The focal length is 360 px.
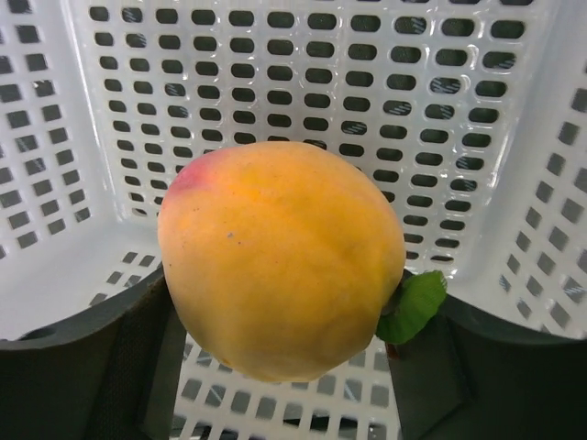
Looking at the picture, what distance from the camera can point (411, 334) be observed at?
10.2cm

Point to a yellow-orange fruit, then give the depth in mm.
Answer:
(280, 257), 91 mm

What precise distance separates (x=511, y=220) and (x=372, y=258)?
9.0cm

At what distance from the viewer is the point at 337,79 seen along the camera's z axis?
141 mm

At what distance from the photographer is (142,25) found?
5.88 inches

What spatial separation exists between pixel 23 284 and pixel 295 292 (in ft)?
0.47

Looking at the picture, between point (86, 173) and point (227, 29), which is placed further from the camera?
point (86, 173)

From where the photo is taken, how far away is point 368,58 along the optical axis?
5.38 inches

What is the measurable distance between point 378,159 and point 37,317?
0.16 meters

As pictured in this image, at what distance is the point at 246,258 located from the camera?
9.1cm

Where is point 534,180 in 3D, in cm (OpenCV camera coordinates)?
(9.5, -1.7, 14.2)

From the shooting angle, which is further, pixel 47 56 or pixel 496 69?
pixel 47 56

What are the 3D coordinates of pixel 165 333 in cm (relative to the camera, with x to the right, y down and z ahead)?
(-3.9, 3.4, 10.9)

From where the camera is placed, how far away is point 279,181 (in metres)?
0.10

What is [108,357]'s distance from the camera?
0.07m

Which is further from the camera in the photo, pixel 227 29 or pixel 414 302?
pixel 227 29

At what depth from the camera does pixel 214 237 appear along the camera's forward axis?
0.09 m
